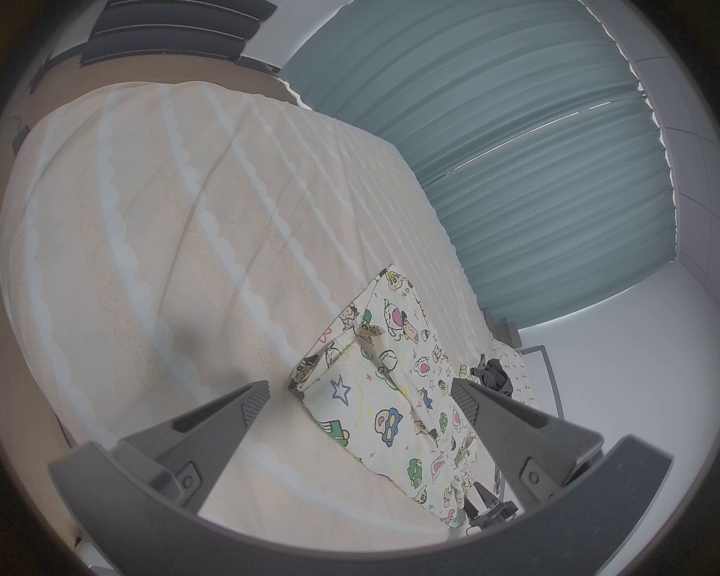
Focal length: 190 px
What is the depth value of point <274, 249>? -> about 0.187 m
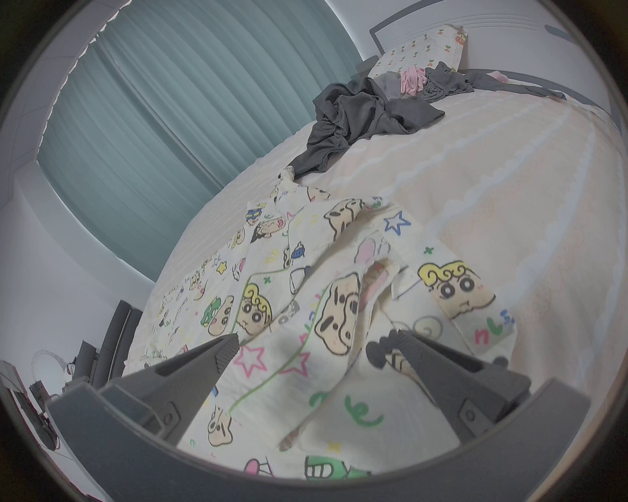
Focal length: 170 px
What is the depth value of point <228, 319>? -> about 0.177 m
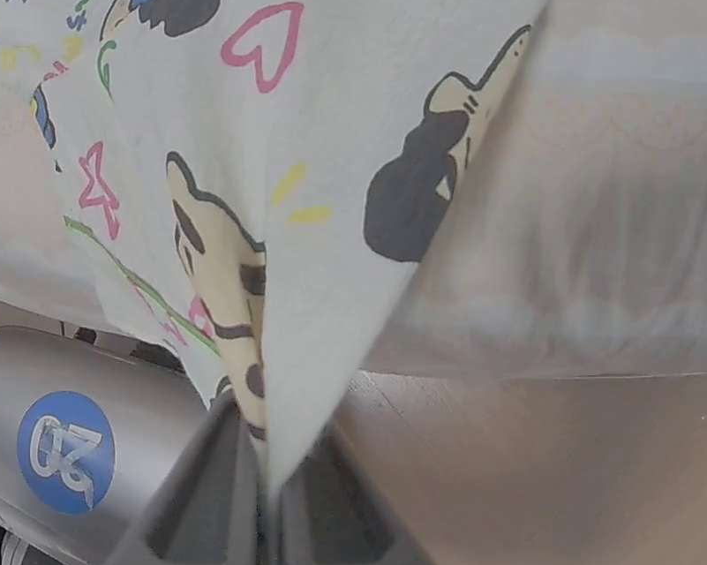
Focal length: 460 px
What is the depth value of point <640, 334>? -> about 0.140 m
